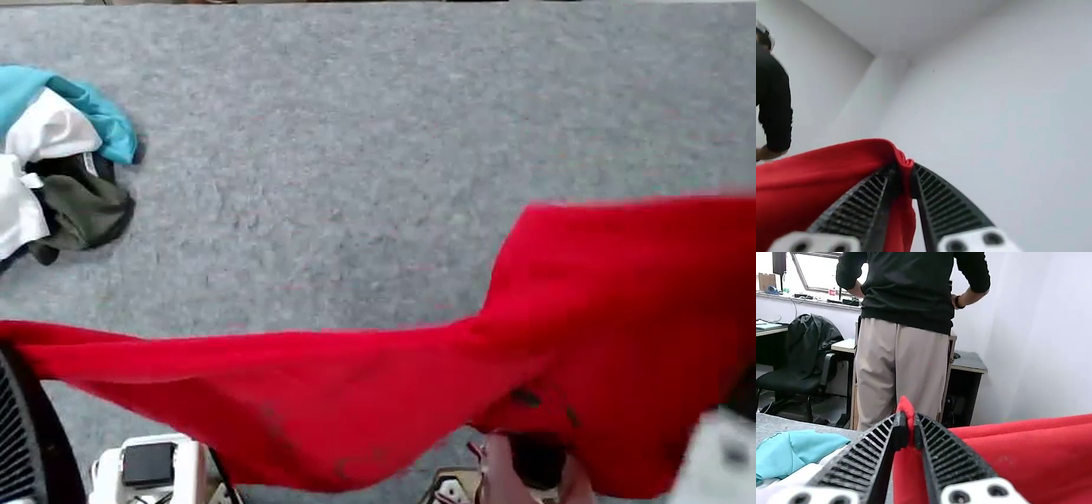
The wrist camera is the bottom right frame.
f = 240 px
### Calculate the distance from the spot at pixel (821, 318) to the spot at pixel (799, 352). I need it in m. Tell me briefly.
Straight line: 0.28m.

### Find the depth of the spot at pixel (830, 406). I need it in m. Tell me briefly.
Around 1.87m.

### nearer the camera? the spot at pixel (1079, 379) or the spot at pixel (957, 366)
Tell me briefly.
The spot at pixel (1079, 379).

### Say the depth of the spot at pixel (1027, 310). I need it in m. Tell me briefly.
I'd estimate 1.35m.

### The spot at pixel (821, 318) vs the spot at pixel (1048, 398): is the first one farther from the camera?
yes

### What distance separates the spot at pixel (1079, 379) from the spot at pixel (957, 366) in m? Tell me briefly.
I get 0.65m.

